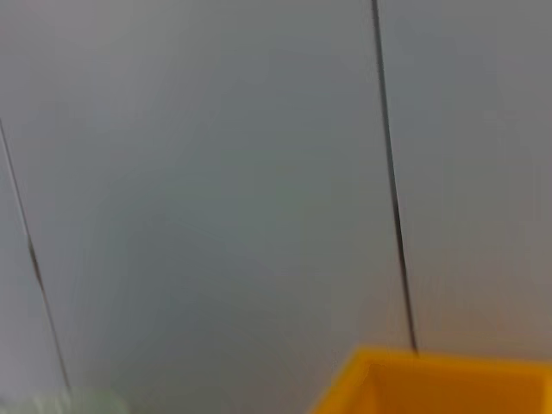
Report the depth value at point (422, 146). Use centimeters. I'd say 36.3 centimeters.
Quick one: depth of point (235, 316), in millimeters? I'd estimate 457 millimeters.
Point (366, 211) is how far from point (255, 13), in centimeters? Estimated: 16.8 centimeters.
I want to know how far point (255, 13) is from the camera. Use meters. 0.388 meters, roughly.
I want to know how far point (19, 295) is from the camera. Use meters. Approximately 0.601 meters.
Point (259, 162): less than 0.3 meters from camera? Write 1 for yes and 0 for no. 0
